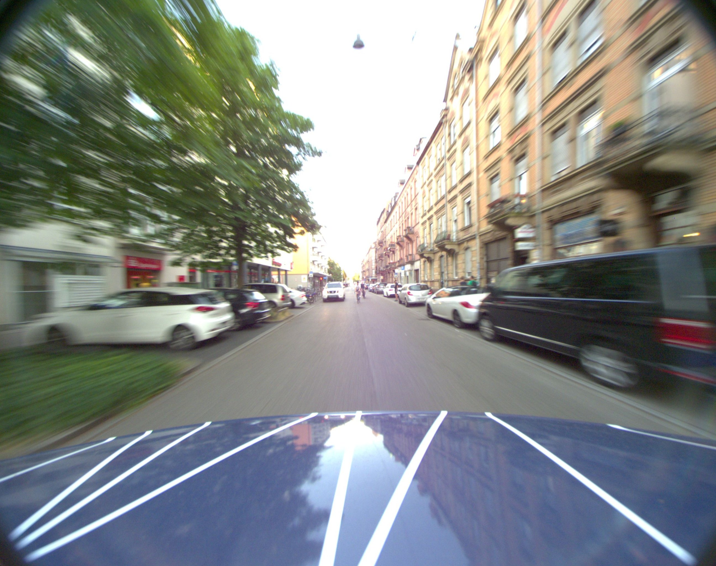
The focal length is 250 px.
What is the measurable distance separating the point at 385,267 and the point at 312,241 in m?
16.3

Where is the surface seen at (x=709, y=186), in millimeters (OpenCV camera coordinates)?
(8063, -2292, 5791)

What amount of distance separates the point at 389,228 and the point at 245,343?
1954 inches

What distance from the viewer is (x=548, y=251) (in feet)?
34.6

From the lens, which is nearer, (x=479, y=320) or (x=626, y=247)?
(x=479, y=320)

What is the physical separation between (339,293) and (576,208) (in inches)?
639

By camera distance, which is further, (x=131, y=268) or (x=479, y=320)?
(x=131, y=268)

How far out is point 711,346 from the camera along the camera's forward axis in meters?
2.77

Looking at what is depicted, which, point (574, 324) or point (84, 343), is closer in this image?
point (574, 324)

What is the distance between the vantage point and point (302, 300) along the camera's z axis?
53.8 feet

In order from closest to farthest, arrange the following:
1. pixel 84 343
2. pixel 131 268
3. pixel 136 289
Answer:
pixel 84 343
pixel 131 268
pixel 136 289

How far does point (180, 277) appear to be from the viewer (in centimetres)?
1612

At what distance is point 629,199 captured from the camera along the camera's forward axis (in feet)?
24.4

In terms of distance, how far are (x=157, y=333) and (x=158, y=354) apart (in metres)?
0.76

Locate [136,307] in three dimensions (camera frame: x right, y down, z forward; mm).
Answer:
(-5142, 504, 5787)

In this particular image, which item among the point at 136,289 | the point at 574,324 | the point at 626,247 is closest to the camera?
the point at 574,324

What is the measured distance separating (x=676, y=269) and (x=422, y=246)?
75.7 feet

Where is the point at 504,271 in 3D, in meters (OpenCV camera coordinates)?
(8.04, -0.78, 13.96)

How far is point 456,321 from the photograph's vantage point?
334 inches

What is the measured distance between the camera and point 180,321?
5831mm

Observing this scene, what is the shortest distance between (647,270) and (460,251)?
16.7m

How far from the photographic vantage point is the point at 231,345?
7.12 metres

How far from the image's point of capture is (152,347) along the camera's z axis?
18.9ft
